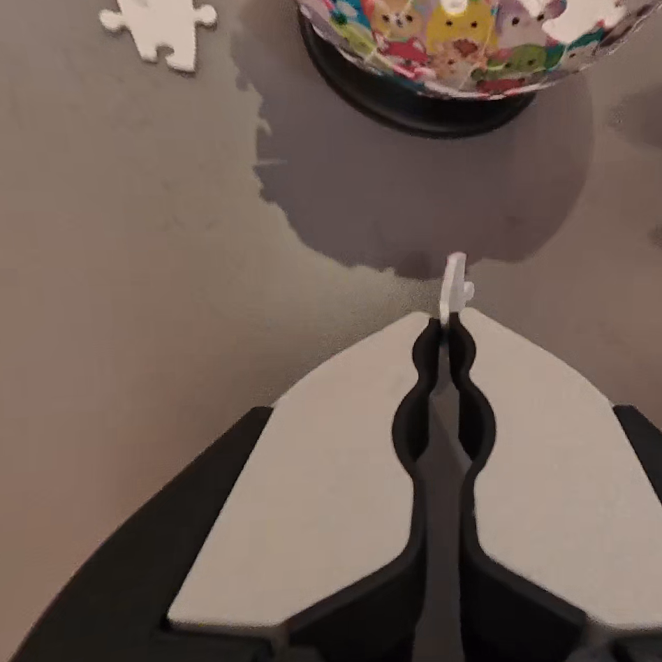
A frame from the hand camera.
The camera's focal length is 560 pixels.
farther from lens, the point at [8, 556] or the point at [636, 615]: The point at [8, 556]
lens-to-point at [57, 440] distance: 0.169 m
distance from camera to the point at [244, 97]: 0.200 m
